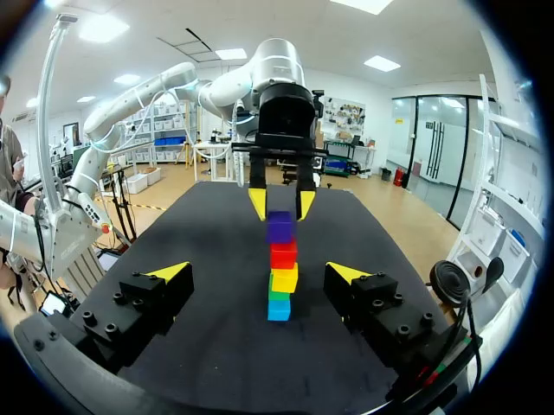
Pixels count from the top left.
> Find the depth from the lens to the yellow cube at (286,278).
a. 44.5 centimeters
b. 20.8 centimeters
b
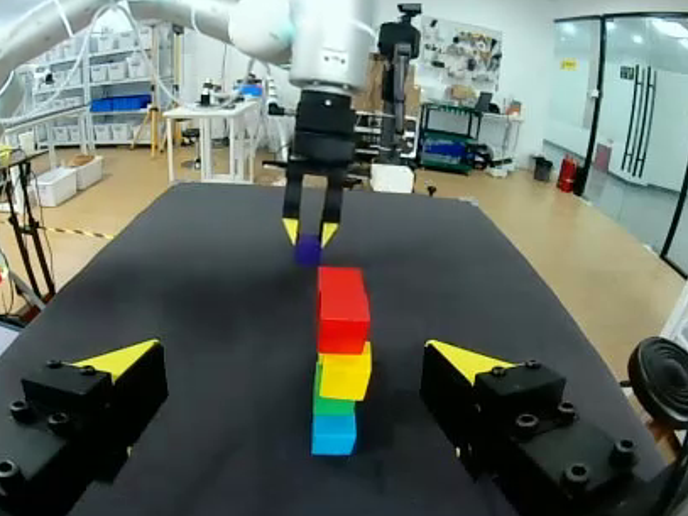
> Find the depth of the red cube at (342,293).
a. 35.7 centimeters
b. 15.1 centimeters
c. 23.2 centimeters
c
